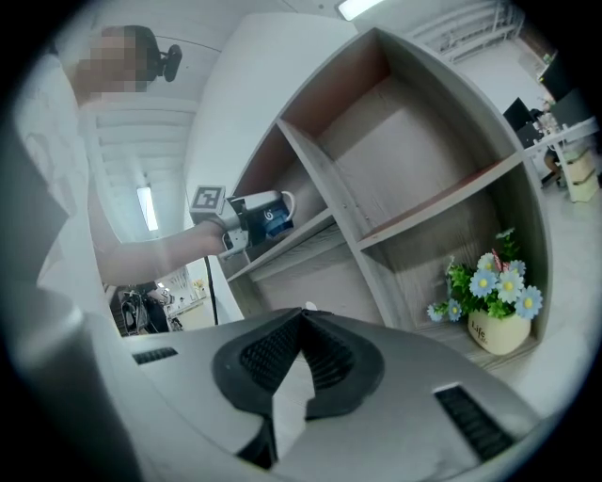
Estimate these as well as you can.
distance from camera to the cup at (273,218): 0.29 metres
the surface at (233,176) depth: 0.64 metres
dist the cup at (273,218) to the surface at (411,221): 0.24 metres
